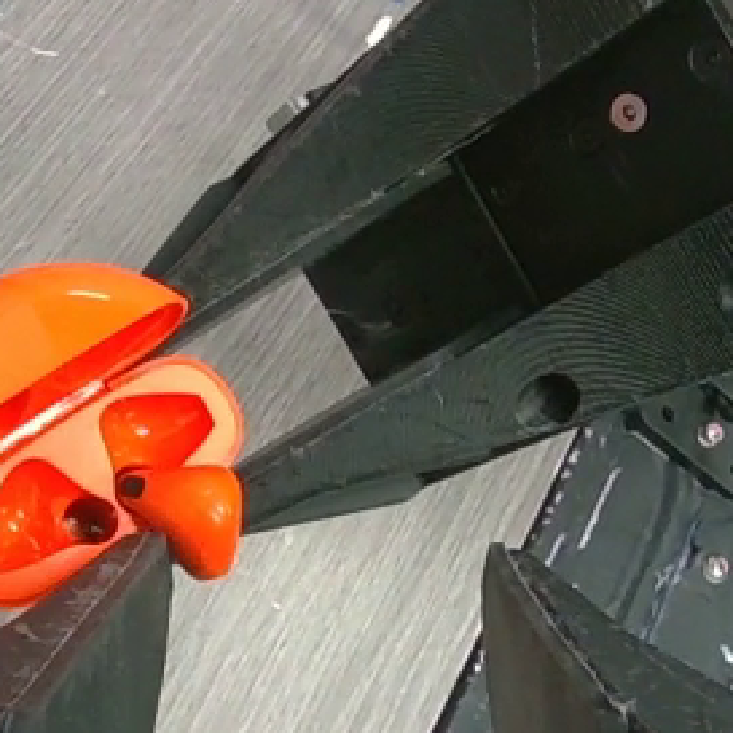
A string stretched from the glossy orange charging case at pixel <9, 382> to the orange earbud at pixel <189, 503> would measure 3.0 cm.
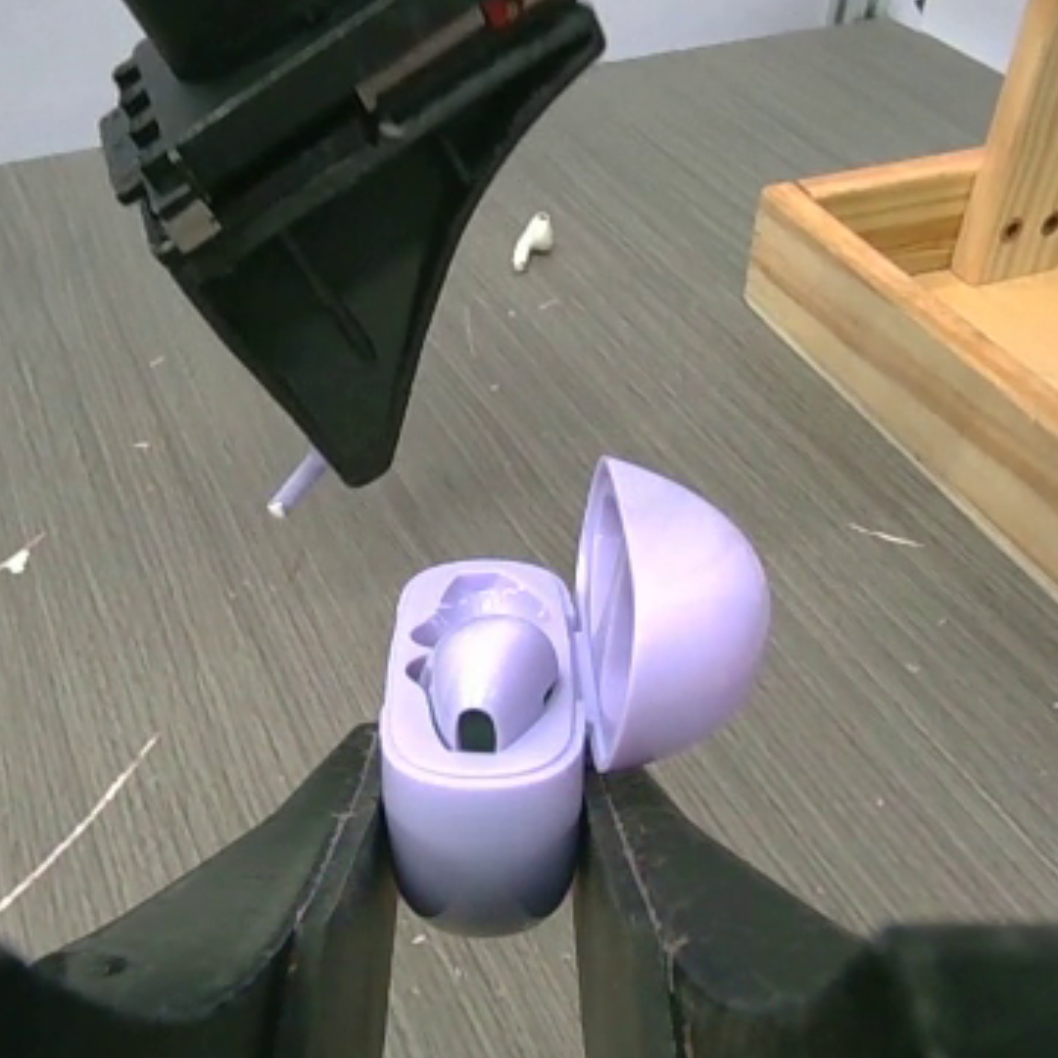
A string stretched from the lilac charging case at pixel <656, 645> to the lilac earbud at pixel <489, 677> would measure 1.7 cm.
